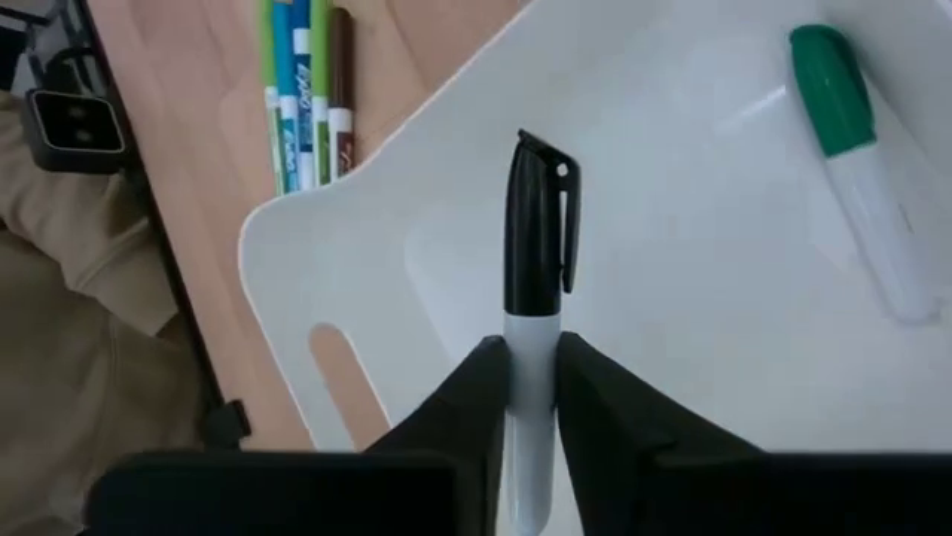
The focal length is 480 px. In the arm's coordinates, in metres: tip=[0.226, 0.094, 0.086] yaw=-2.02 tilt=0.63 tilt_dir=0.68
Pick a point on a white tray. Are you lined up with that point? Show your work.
White tray: at (670, 179)
Where the gripper would land, going straight down: (630, 302)
Offset right in the image: about 0.013 m
Offset up in the image: about 0.045 m
Image right, in the arm's axes = (cos(yaw), sin(yaw)) = (cos(-2.02), sin(-2.02)) = (-0.434, -0.901)
Image up, in the arm's axes = (-sin(yaw), cos(yaw)) = (0.901, -0.434)
Move = offset right * image right + offset up * image up = 0.013 * (-0.434, -0.901) + 0.045 * (0.901, -0.434) = (0.035, -0.031) m
Goal = tip + move = (0.226, 0.094) + (0.035, -0.031) = (0.261, 0.063) m
Distance to move = sqrt(0.035^2 + (-0.031)^2) = 0.047 m
Lined up (within 0.02 m)? 0.047 >= 0.02, so no
